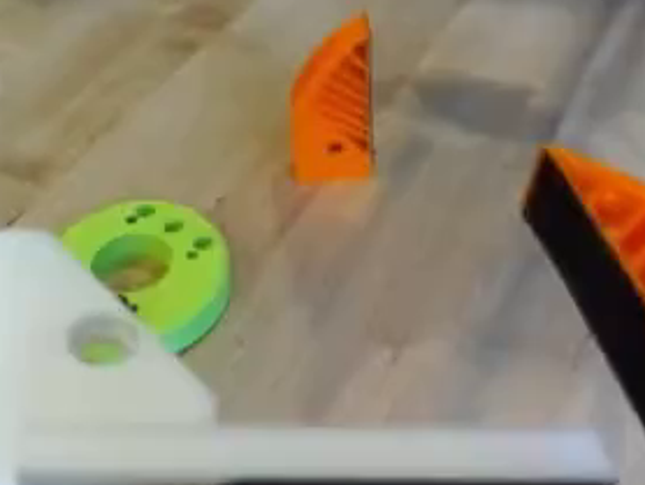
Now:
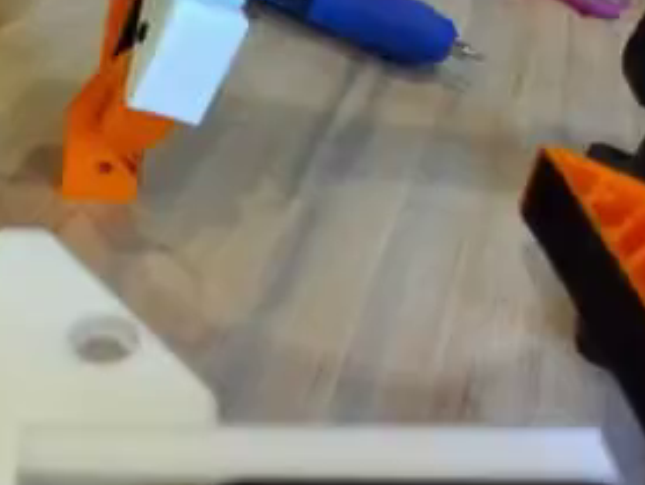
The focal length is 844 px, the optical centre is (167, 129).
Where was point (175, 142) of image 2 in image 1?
[408, 112]
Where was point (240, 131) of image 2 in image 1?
[482, 89]
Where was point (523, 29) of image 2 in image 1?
out of view
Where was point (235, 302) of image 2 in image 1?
[486, 270]
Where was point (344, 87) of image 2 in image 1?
[605, 21]
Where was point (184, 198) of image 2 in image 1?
[424, 167]
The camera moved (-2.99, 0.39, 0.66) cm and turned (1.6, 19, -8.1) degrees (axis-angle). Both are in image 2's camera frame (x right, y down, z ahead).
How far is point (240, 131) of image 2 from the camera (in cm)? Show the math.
Match in image 1: (482, 89)
Lens distortion: small
Corrected for the turn = (482, 89) rotated by (-1.6, -19, 8.1) degrees = (190, 137)
Parallax in x = 190 - 240 = -50 px
Pixels from centre = 190 - 167 = 23 px
Depth = (focal length * move right - pixels from centre * move ahead) / parallax = (844 * (-2.99) - 23 * 0.66) / (-50) = (-2523.56 - 15.18) / (-50) = -2538.74 / (-50) = 50.8 cm
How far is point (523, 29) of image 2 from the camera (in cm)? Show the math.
Match in image 1: out of view, so can't triangulate
Depth by eye: about 70.7 cm
